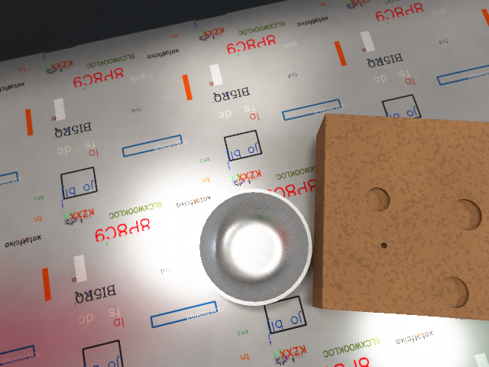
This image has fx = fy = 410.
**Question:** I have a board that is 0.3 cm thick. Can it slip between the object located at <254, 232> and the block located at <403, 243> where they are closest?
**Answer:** Yes

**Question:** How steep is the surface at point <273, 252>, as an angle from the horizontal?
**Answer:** Roughly 0 degrees

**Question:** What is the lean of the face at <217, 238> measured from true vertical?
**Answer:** Roughly 47 degrees

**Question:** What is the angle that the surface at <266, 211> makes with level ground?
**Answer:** Roughly 45 degrees

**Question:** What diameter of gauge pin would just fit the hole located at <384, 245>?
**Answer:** Roughly 0.5 cm

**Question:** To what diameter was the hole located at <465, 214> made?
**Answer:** Roughly 2.6 cm

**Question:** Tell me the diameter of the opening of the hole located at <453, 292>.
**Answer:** Roughly 2.3 cm

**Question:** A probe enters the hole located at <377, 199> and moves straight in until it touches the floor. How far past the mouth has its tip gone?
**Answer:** Roughly 0.4 cm

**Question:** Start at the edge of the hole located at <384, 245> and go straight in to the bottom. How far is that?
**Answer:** Roughly 0.8 cm

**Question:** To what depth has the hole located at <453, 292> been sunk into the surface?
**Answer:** Roughly 0.3 cm

